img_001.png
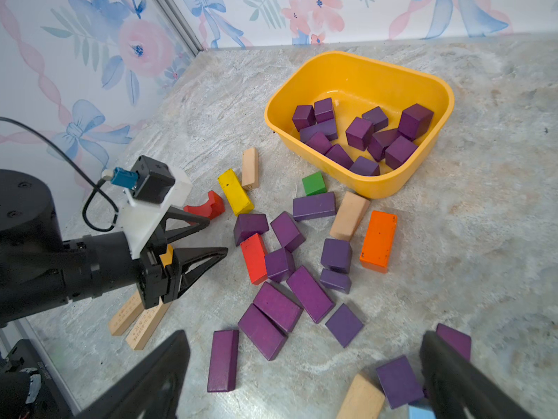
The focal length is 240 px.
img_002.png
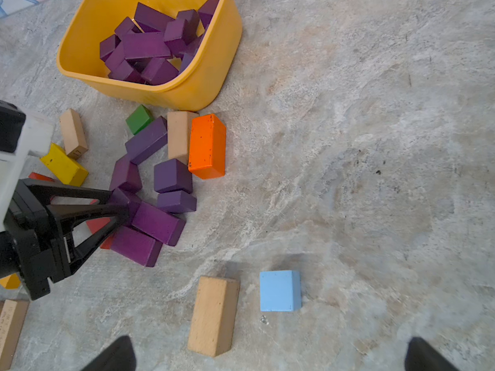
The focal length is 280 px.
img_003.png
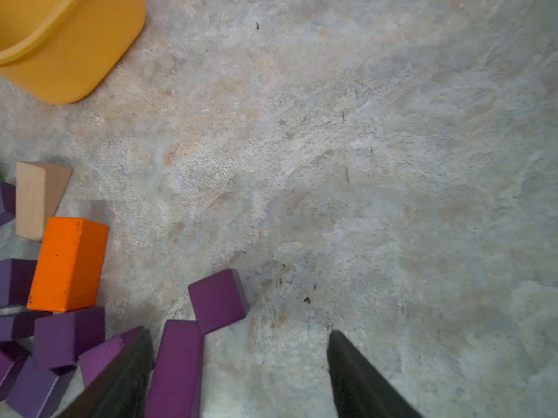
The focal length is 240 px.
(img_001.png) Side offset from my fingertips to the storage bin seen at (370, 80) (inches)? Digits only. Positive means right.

3.7

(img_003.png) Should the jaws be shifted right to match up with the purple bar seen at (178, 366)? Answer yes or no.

No.

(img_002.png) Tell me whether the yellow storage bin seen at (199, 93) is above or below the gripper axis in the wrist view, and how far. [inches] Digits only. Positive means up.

1.5

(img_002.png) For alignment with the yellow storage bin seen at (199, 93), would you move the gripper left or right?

left

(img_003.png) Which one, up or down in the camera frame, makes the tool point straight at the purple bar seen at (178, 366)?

down

